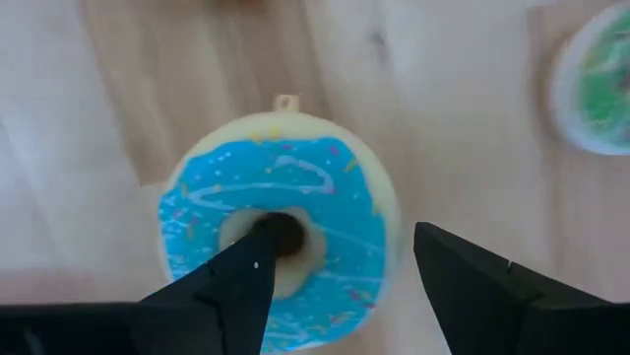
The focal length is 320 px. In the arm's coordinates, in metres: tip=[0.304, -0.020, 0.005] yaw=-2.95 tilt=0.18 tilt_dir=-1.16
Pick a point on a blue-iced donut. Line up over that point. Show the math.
Blue-iced donut: at (296, 187)
Spot straight below the gripper: (346, 233)
Offset right in the image ≈ -0.015 m
Offset up in the image ≈ 0.019 m
Image right, in the arm's axes = (cos(yaw), sin(yaw)) = (cos(-2.95), sin(-2.95)) = (-0.982, -0.190)
Image up, in the arm's axes = (-sin(yaw), cos(yaw)) = (0.190, -0.982)
Move = offset right × image right + offset up × image up = -0.015 × (-0.982, -0.190) + 0.019 × (0.190, -0.982) = (0.018, -0.016) m
Target = tip + move = (0.304, -0.020) + (0.018, -0.016) = (0.322, -0.036) m
Length of the move = √(0.018² + (-0.016)²) = 0.024 m
Lined up already (within 0.02 m)? 0.024 ≥ 0.02, so no
